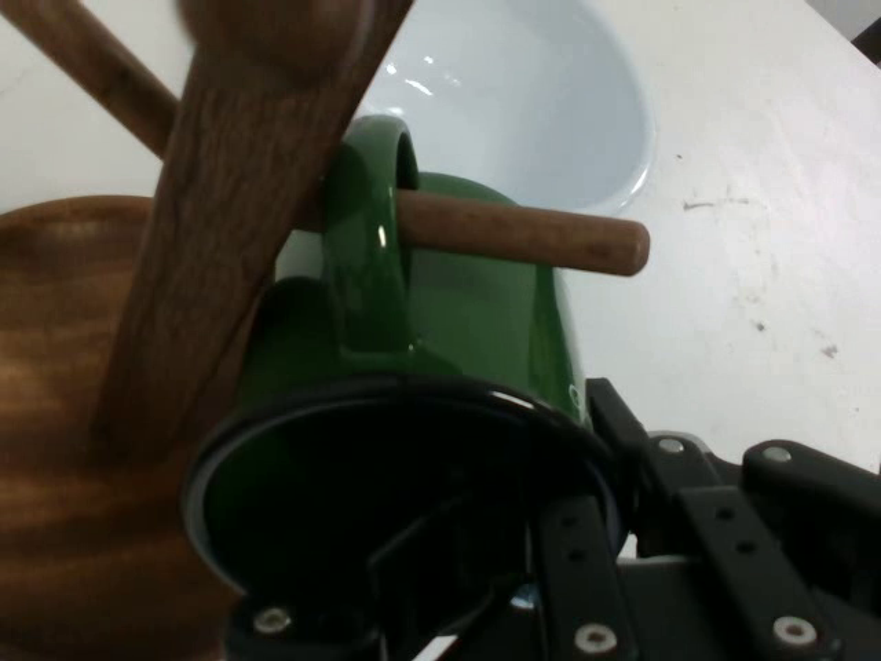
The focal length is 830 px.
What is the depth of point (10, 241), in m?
0.262
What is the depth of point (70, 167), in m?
0.287
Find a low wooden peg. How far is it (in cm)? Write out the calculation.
Location: (537, 237)
Endpoints: (399, 217), (649, 252)
Span in pixels = sqrt((649 - 399)^2 + (252 - 217)^2) = 252 px
Actual span: about 4.8 cm
Depth = focal length * actual span / span in pixels = 830 * 4.8 / 252 = 15.8 cm
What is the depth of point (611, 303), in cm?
38.8
